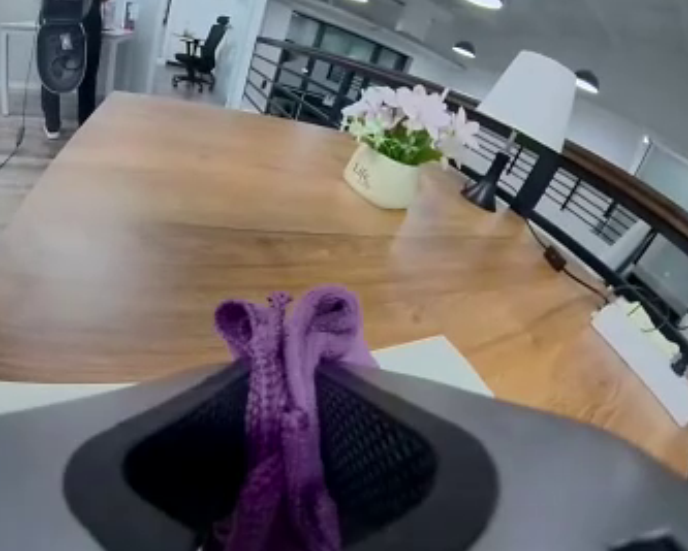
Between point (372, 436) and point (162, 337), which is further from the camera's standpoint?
point (162, 337)

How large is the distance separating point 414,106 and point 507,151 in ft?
1.33

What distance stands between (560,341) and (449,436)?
414 millimetres

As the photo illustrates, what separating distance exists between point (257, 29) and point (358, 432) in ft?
13.03

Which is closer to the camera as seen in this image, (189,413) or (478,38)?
(189,413)

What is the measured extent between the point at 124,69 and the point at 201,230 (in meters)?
3.59

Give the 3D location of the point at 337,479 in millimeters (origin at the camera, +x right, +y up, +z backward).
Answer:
(0, -67, -97)

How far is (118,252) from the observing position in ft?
0.73

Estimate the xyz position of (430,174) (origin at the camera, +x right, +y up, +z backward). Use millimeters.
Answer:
(233, 257, -792)

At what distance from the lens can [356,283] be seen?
325 millimetres

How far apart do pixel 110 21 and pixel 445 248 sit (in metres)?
3.38

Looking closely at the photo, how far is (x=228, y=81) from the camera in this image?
313.7cm

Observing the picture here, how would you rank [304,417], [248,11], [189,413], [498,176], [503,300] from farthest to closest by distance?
[248,11], [498,176], [503,300], [304,417], [189,413]

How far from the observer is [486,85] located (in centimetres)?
534.0

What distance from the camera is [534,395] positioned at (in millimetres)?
294

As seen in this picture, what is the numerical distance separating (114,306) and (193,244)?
10.0 cm

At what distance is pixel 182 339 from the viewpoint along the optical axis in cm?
20.0

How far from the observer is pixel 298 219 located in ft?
1.23

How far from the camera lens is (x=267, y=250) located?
1.015 ft

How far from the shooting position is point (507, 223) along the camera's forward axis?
702 mm

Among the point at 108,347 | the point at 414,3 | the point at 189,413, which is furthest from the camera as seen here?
the point at 414,3

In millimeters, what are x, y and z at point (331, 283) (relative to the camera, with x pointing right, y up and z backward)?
(-12, -8, -309)

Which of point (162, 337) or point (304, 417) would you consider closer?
point (304, 417)
